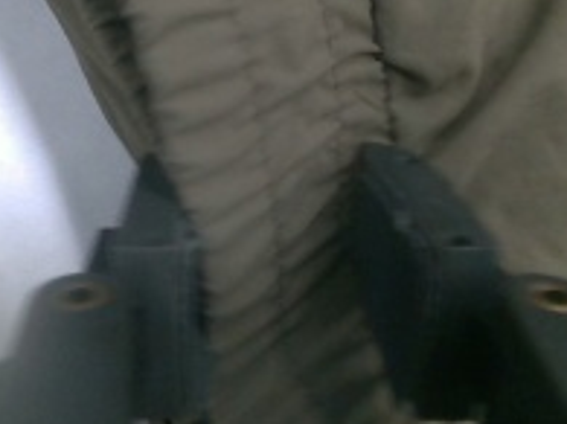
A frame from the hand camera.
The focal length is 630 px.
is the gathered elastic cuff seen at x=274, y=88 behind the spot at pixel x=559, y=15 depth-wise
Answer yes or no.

No

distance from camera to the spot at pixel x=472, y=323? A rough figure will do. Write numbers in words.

Seventy-three millimetres

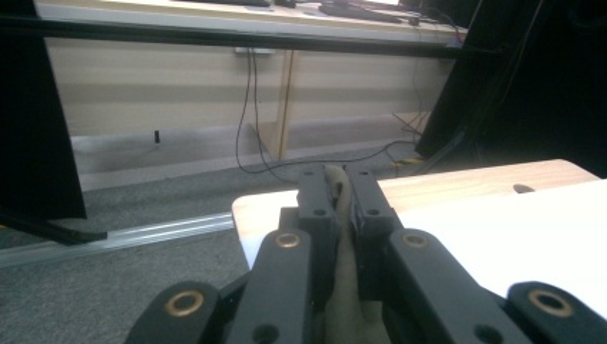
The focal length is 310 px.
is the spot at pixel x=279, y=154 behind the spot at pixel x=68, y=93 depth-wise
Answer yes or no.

Yes

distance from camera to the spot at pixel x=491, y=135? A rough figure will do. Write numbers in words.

One thousand five hundred fifty-nine millimetres

